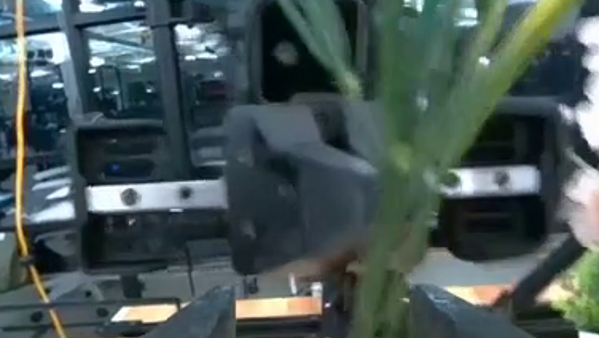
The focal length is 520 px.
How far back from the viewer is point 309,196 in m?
0.149

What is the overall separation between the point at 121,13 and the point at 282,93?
320.8 centimetres

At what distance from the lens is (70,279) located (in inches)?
107.65

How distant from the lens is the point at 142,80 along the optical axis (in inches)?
124.08

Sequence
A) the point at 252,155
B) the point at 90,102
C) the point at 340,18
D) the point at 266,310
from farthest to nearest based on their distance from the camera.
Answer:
the point at 90,102, the point at 266,310, the point at 340,18, the point at 252,155

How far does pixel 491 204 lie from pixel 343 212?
10.4 centimetres

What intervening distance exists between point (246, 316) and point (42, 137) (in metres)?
2.938

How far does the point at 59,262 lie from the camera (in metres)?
2.672

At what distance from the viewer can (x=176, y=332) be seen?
7.8 centimetres

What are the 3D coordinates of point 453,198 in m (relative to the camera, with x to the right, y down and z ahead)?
(0.061, 0.012, 0.210)

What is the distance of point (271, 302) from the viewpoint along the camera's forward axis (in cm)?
77.3

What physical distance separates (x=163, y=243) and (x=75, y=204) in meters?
0.035

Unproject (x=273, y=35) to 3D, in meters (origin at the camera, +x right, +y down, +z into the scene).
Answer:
(-0.011, -0.052, 0.209)

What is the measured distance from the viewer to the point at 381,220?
0.378ft

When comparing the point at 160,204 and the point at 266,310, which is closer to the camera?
the point at 160,204

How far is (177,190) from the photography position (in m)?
0.188

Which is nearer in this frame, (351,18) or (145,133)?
(145,133)

